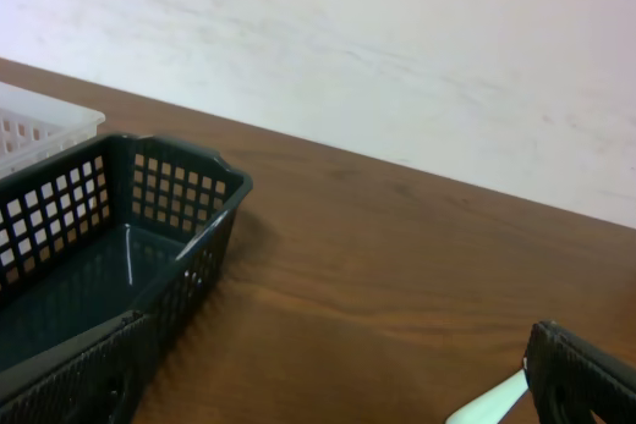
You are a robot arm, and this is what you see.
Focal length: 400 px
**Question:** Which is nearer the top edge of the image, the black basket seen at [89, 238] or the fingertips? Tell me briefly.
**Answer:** The black basket seen at [89, 238] is nearer the top of the image than the fingertips.

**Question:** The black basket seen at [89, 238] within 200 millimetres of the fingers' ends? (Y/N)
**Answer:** N

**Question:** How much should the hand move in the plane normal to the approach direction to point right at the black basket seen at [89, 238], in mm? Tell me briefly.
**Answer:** Shift 203 millimetres left and 89 millimetres down.

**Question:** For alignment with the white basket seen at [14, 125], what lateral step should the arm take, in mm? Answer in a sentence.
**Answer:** The arm's lateral step to align the jaws with the white basket seen at [14, 125] is 273 millimetres left.

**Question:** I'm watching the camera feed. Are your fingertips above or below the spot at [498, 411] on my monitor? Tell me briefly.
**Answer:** The fingertips appear above the spot at [498, 411] in the camera image.

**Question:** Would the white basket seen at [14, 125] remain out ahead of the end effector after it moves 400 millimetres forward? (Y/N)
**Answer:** N

